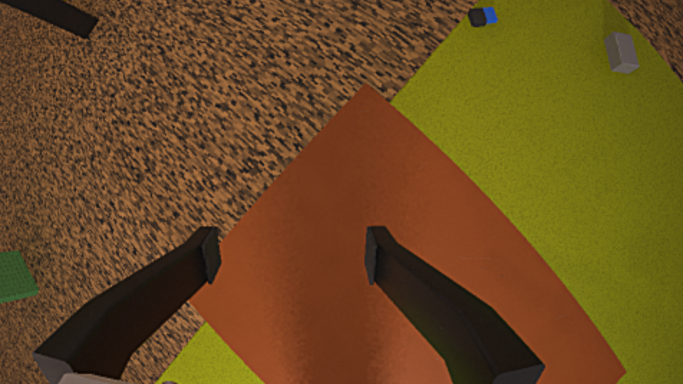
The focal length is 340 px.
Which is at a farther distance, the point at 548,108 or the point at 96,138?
the point at 96,138

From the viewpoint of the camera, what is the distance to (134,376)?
4.464 ft

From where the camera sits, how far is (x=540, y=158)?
0.353m

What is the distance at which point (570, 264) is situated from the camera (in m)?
0.342

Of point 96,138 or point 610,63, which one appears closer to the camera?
point 610,63

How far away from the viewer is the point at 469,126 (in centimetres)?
36.9

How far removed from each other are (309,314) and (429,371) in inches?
6.57

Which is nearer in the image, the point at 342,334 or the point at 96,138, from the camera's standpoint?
the point at 342,334

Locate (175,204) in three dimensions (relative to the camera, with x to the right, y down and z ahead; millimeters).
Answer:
(-705, 47, 1326)

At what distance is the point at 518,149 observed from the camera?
0.358 m

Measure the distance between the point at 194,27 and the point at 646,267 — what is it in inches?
67.76

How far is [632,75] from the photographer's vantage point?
12.98 inches

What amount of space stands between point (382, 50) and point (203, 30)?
2.667 feet

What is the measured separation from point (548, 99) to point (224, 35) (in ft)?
4.435

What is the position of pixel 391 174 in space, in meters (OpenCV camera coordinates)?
(0.056, -0.020, 0.382)

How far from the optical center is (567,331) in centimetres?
33.8

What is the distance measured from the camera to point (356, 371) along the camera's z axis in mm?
380

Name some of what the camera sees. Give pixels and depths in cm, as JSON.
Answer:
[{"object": "block", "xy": [622, 52], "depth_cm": 30.6}, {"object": "plug", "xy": [481, 16], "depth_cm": 35.1}]
